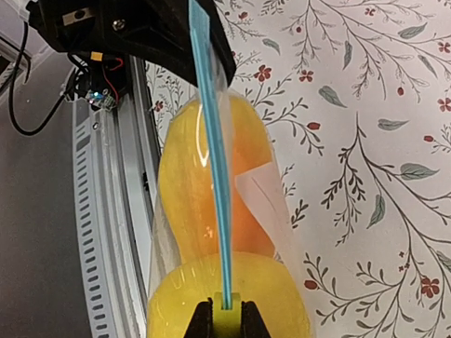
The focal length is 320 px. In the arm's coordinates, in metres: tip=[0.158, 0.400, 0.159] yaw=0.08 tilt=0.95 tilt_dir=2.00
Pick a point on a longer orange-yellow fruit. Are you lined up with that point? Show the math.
Longer orange-yellow fruit: at (185, 166)
Spot straight below the gripper: (313, 294)
Gap right in the picture ≈ -0.030 m
Gap up in the picture ≈ 0.065 m
Picture right, in the arm's axes = (cos(yaw), sin(yaw)) = (cos(0.08), sin(0.08)) = (0.997, 0.080)
Picture up, in the arm's axes = (-sin(yaw), cos(yaw)) = (-0.080, 0.997)
Move = gap right × picture right + gap up × picture up = -0.030 × (0.997, 0.080) + 0.065 × (-0.080, 0.997) = (-0.035, 0.062) m
Goal = tip + move = (0.158, 0.400) + (-0.035, 0.062) = (0.123, 0.462) m
Distance to move = √((-0.035)² + 0.062²) = 0.071 m
Lined up (within 0.02 m)? 0.071 ≥ 0.02, so no
